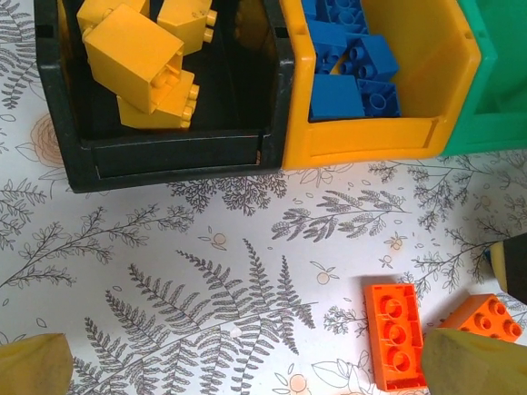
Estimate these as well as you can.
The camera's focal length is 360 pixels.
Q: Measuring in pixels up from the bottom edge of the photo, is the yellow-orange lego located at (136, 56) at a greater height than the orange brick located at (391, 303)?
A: yes
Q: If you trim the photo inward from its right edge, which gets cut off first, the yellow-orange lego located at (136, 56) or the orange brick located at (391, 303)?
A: the orange brick
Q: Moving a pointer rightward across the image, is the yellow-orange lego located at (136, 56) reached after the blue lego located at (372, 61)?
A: no
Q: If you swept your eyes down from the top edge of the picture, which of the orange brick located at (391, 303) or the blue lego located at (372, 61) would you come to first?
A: the blue lego
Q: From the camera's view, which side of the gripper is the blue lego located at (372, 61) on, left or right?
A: right
